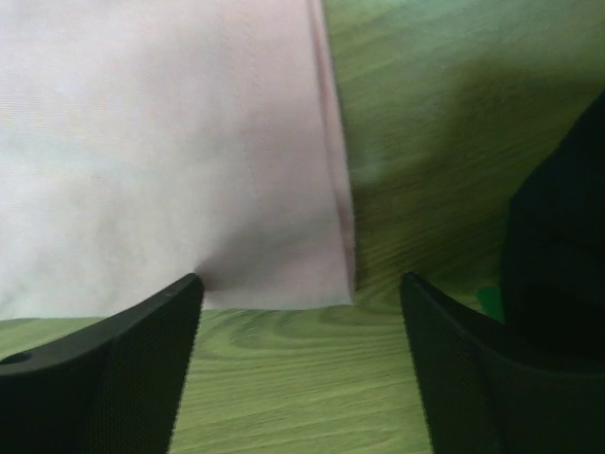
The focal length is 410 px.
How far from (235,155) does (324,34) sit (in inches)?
1.87

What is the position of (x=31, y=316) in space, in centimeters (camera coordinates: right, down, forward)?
(-11.3, 3.7, 17.0)

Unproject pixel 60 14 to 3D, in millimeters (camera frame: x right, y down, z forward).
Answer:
(-72, -63, 121)

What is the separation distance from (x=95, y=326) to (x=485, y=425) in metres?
0.090

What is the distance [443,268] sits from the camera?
150 mm

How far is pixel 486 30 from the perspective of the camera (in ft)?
0.382

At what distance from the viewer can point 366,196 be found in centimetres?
14.0

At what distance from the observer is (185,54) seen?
12.4 centimetres

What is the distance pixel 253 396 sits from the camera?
18.3 centimetres

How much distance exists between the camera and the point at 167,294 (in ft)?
0.410

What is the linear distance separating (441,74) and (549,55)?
32 mm

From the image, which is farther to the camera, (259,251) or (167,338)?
(259,251)

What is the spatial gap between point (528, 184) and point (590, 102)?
30mm

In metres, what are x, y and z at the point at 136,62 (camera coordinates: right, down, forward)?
(-0.051, -0.051, 0.126)

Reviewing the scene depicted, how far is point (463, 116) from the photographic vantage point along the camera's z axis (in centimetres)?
12.7

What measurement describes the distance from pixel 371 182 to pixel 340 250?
0.028m

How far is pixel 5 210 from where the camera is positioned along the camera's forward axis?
0.491 ft

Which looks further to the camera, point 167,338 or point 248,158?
point 248,158

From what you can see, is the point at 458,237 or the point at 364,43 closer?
the point at 364,43

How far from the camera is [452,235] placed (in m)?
0.144

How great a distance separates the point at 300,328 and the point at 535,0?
5.38 inches
